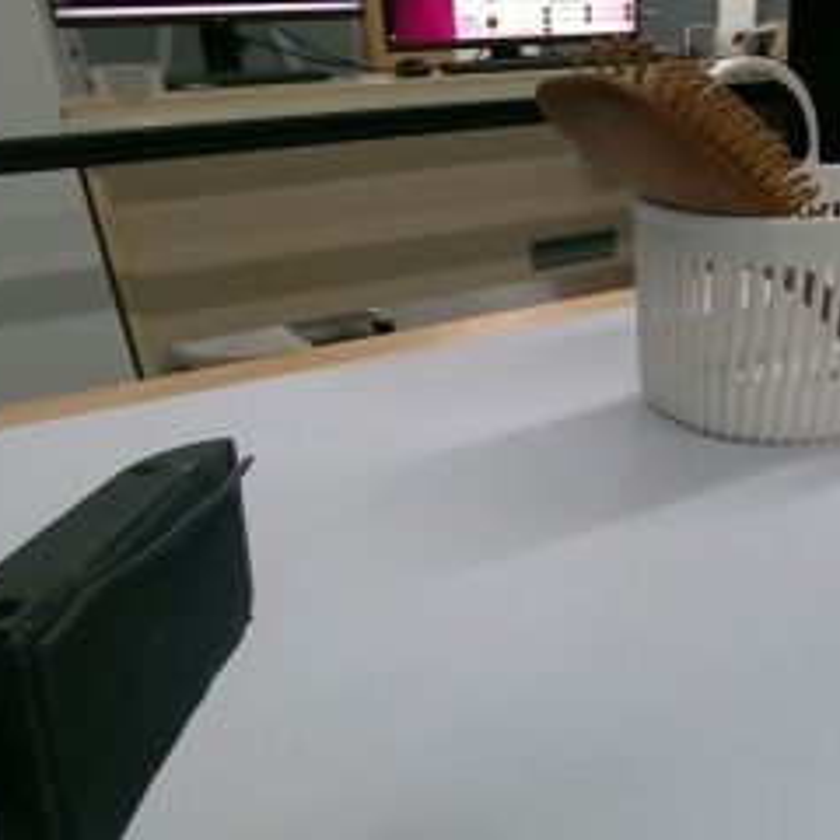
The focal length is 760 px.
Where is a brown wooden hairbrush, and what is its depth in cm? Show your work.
Pixel: (652, 120)
Endpoints: (634, 192), (723, 88)
Size in pixels = √((723 − 634)² + (192 − 88)²) = 137 px
Real size ≈ 5.0 cm
Depth = focal length × real size ÷ size in pixels = 760 × 5.0 ÷ 137 = 27.7 cm
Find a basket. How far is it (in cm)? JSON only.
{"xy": [796, 306], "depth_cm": 30.6}
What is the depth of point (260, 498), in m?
0.317
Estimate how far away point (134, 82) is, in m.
1.219
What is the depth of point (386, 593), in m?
0.257
